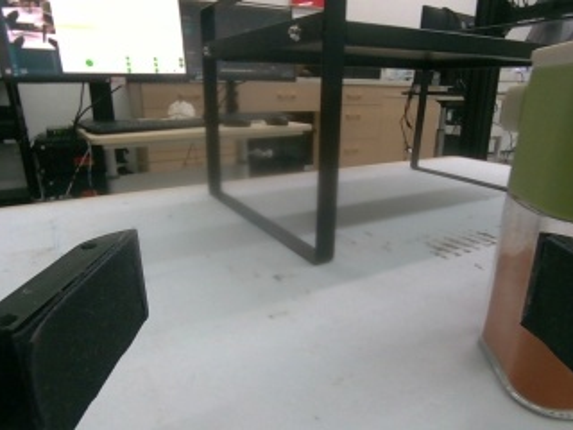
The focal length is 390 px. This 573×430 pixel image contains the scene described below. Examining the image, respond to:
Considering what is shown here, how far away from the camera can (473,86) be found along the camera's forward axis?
55.36 inches

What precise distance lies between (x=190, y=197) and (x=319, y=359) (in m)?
0.277

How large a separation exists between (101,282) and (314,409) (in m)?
0.101

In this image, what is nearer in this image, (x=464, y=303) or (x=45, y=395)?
(x=45, y=395)

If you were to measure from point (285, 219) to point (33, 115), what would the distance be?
9.717 feet

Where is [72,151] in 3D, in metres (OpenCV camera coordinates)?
(-1.300, -0.387, 2.380)

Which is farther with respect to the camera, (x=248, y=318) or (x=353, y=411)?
(x=248, y=318)

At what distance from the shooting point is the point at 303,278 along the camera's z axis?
23.8 centimetres

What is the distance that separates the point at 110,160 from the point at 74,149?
1060mm

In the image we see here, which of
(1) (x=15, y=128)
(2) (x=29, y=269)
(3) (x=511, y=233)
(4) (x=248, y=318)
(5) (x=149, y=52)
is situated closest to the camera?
(3) (x=511, y=233)

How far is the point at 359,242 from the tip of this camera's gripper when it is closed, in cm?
18.7

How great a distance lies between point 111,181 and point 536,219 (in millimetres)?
1620

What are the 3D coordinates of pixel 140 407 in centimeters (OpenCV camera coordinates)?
(-5.3, 7.1, 14.3)

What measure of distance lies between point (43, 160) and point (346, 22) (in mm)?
2718

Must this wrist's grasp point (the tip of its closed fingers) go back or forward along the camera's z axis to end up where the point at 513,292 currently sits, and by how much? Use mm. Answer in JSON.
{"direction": "forward", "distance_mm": 32}

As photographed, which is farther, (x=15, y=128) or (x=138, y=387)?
(x=15, y=128)

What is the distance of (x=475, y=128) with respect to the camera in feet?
4.732

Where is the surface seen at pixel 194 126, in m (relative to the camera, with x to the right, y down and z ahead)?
(-0.323, -0.311, 1.372)

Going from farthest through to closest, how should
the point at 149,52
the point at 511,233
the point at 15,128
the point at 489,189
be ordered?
the point at 15,128
the point at 149,52
the point at 489,189
the point at 511,233

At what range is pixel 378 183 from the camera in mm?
472

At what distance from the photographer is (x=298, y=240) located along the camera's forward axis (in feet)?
0.937

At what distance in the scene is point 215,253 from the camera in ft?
0.904

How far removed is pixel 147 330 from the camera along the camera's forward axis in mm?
188

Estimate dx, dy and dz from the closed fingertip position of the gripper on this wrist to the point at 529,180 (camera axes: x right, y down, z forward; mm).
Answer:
(73, -20, 20)

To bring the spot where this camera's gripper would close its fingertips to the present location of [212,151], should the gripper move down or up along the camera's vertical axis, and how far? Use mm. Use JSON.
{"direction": "up", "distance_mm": 75}

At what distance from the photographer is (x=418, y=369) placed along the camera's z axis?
0.161 meters

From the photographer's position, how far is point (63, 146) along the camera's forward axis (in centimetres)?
237.6
